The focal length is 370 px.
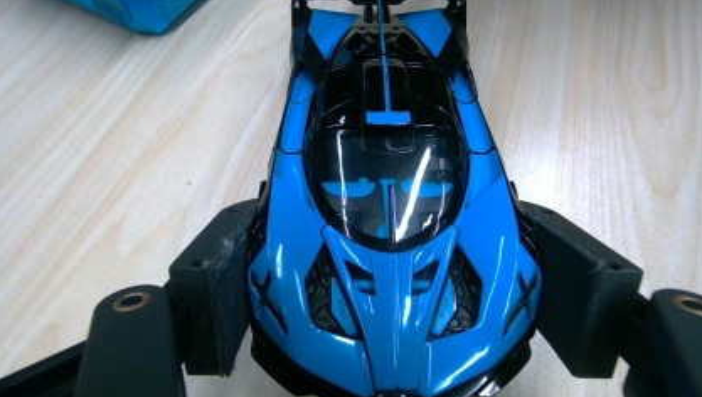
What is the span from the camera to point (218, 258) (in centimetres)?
6.6

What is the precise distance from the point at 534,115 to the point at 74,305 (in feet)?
0.608

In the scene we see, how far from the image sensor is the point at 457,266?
0.230ft

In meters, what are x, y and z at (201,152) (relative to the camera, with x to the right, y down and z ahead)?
(-0.062, -0.019, 0.150)

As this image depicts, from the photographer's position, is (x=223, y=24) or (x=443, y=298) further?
(x=223, y=24)

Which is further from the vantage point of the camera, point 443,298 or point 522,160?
point 522,160

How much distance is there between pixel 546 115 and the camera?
0.147 metres

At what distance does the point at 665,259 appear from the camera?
0.388 ft

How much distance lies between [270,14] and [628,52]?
0.555 ft

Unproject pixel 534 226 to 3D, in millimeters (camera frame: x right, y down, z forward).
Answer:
(40, 6, 79)

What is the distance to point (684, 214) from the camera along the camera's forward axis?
12.5 cm

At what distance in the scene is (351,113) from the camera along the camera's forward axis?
0.280ft

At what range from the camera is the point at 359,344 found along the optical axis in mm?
64

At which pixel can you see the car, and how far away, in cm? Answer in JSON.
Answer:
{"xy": [386, 165], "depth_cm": 7.9}

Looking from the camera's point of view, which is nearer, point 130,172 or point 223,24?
point 130,172

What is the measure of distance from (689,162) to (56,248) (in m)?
0.237

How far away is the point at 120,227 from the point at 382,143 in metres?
0.112

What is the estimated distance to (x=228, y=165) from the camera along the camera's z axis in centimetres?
14.6
